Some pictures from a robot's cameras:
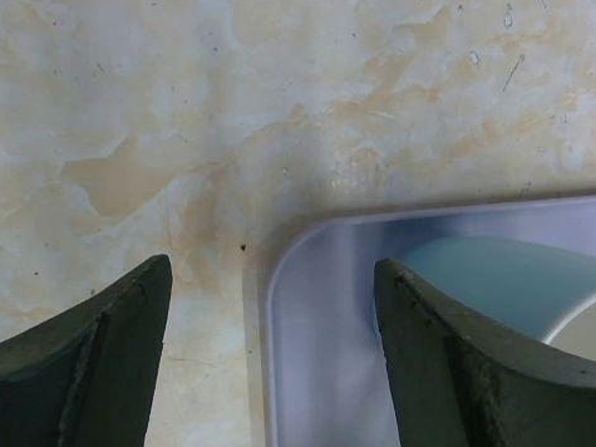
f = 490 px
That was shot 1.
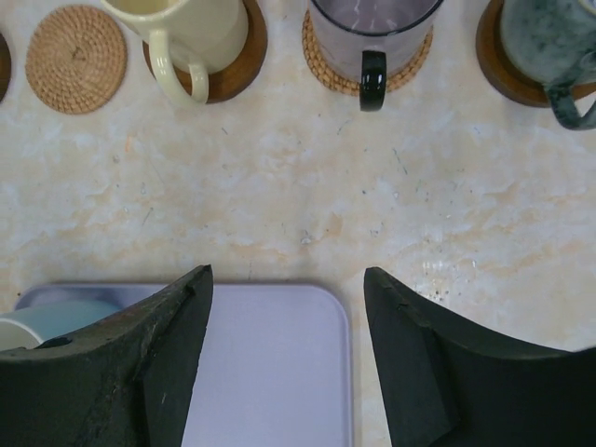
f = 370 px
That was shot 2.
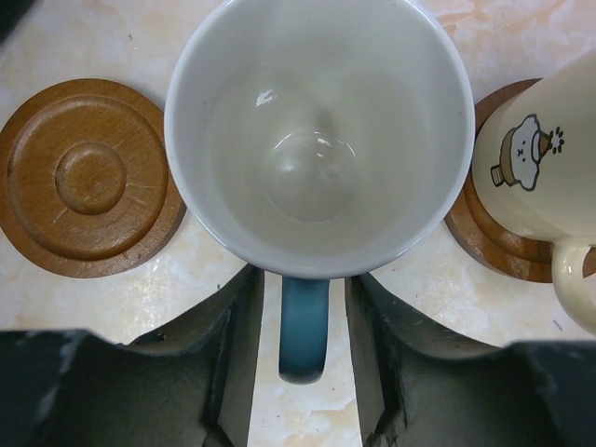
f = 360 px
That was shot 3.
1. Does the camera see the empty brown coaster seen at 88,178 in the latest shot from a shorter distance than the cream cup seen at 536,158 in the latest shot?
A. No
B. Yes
A
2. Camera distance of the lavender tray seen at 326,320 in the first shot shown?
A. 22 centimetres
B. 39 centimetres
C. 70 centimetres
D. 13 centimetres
A
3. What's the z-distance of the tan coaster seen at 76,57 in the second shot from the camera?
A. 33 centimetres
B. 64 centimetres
A
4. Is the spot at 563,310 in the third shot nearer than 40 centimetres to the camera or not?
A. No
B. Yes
B
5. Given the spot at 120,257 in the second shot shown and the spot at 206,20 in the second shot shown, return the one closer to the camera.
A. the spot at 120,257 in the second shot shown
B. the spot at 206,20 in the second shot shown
B
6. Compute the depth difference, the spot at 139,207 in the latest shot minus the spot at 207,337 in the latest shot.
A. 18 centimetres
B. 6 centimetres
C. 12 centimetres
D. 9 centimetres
C
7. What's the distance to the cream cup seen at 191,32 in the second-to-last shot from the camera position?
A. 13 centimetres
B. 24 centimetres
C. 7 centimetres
B
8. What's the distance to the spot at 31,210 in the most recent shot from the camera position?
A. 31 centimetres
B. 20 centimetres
B
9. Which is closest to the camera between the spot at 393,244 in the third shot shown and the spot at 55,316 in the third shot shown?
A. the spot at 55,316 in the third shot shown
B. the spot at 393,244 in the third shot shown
B
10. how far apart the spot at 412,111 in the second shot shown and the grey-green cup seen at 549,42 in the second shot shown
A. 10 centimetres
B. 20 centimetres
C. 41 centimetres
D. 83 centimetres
A
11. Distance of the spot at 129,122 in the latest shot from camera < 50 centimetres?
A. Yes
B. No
A
